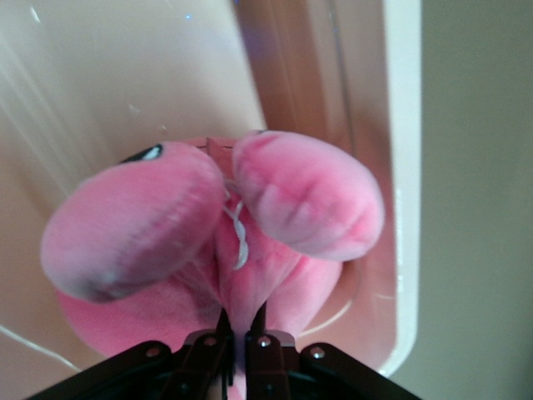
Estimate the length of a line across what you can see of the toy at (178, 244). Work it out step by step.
Actual size ≈ 14.0 cm
Edges: (41, 260), (382, 222)
Size in the image = sqrt((382 - 41)^2 + (260 - 222)^2) = 343 px
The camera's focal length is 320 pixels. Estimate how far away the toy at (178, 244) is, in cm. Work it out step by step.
Distance from the camera = focal length * actual size / size in the image = 320 * 14.0 / 343 = 13.1 cm
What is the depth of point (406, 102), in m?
0.119
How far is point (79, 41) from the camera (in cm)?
20.0
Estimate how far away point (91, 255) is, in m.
0.120
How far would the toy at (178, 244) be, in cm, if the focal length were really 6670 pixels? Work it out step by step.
Distance from the camera = focal length * actual size / size in the image = 6670 * 14.0 / 343 = 272.2 cm
